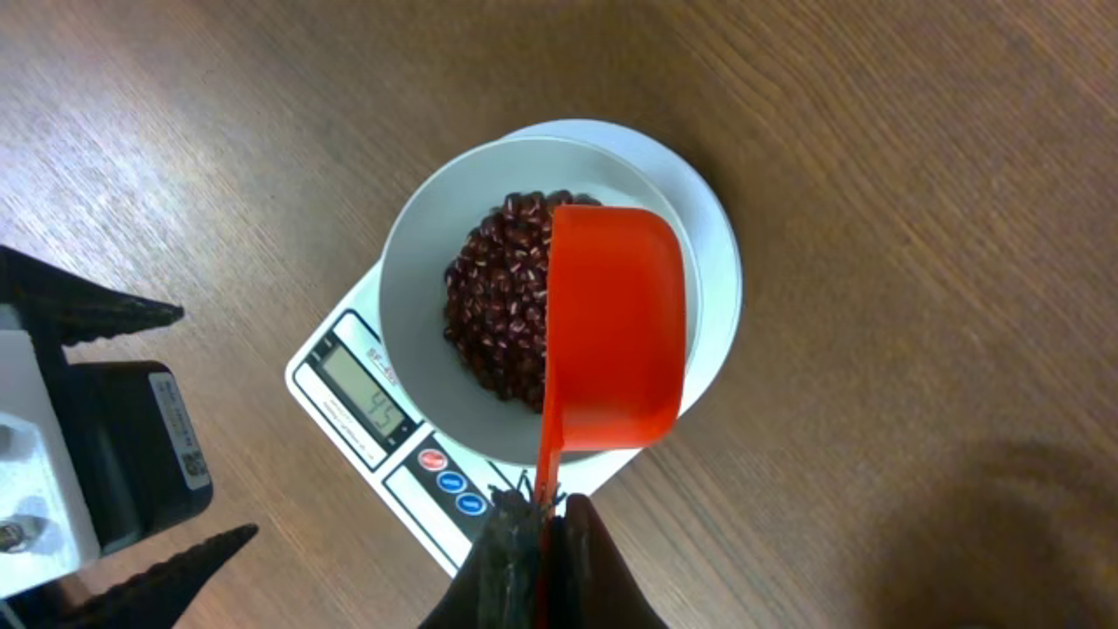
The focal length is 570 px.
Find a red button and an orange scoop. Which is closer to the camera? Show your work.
Red button: pixel (432, 460), depth: about 28.4 cm
Orange scoop: pixel (615, 268), depth: about 11.4 cm
Comparison: 11.4 < 28.4
Answer: orange scoop
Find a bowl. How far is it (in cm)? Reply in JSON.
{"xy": [517, 165], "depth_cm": 22.3}
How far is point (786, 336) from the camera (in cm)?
27.3
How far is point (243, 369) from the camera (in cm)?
32.2
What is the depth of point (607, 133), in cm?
24.6
